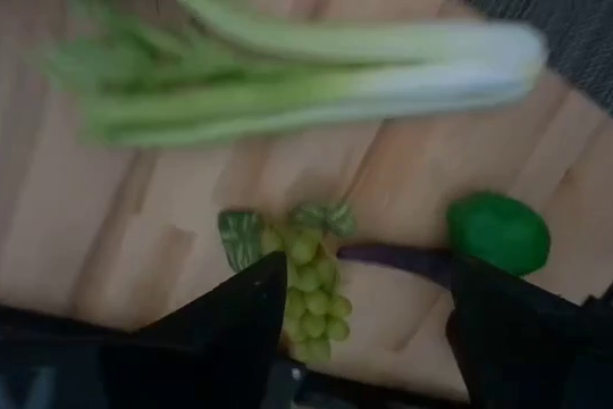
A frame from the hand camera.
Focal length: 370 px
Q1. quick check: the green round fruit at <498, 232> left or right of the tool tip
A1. Right.

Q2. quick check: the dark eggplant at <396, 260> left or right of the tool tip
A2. Right.

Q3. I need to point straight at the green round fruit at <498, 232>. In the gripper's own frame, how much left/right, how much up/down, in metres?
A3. Right 0.112 metres, then down 0.061 metres.

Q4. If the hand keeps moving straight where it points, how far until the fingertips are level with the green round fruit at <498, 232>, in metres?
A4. 0.168 metres.

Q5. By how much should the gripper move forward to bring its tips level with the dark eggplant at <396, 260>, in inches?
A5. 7.4 inches.

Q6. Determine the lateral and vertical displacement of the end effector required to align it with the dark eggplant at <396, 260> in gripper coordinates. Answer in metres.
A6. Right 0.036 metres, then down 0.096 metres.

